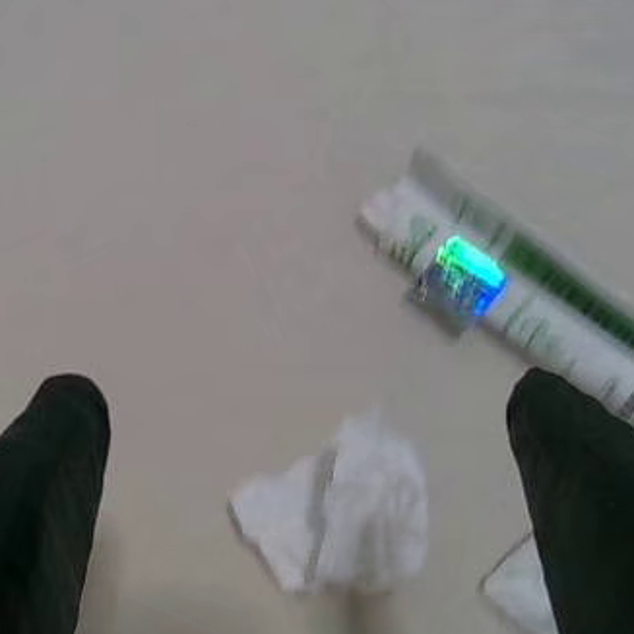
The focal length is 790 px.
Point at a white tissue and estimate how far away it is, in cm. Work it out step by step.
Pixel: (340, 520)
Endpoints: (269, 567), (421, 471)
Span in pixels = sqrt((421 - 269)^2 + (567 - 471)^2) = 180 px
Real span ≈ 5.2 cm
Depth = focal length * real span / span in pixels = 790 * 5.2 / 180 = 22.8 cm
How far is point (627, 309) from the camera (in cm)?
24.7
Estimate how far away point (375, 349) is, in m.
0.249
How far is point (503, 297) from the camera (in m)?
0.250
